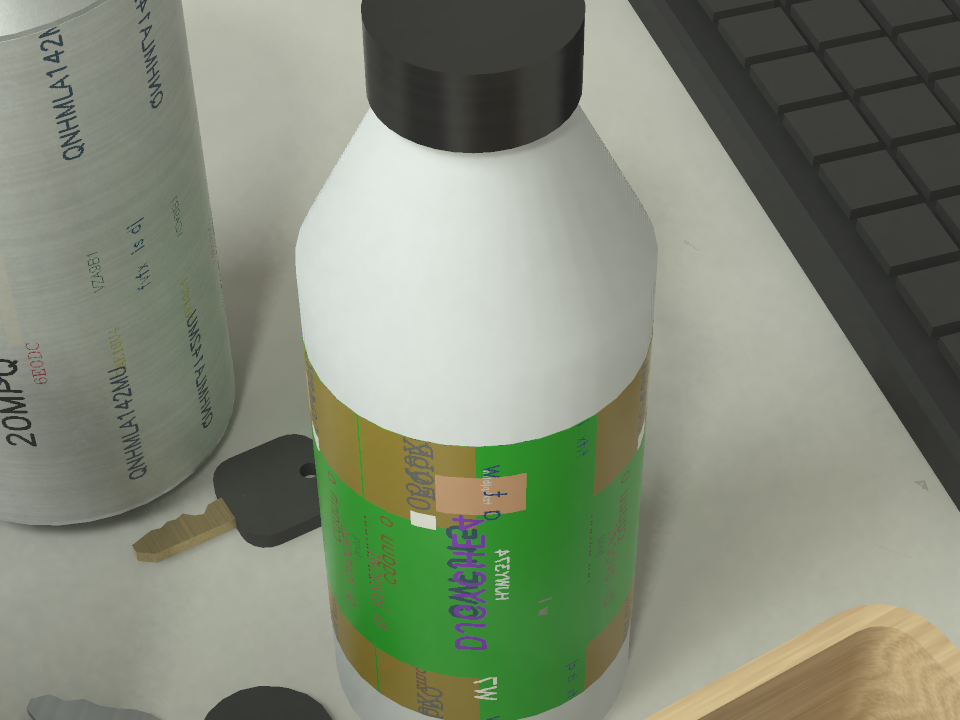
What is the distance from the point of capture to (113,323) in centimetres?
35.0

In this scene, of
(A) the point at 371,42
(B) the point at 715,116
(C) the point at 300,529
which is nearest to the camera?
(A) the point at 371,42

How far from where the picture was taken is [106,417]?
36.5 cm

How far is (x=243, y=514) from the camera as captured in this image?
1.258 feet

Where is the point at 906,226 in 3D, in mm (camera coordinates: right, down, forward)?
(91, -28, 421)

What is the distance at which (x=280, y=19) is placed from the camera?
1.653 feet

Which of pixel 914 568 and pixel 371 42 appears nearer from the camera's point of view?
pixel 371 42

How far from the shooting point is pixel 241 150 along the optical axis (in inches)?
18.39

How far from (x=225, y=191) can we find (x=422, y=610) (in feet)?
0.555

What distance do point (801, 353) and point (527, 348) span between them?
0.156m

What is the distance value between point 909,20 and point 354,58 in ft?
0.445

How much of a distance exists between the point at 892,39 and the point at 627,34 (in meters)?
0.067

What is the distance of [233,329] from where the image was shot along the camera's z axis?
0.425 meters

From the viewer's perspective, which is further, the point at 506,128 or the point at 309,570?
the point at 309,570

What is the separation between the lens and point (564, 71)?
0.260m

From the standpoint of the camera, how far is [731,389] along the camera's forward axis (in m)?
0.411

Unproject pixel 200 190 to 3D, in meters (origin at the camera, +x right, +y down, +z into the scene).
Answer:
(-0.051, -0.031, 0.359)
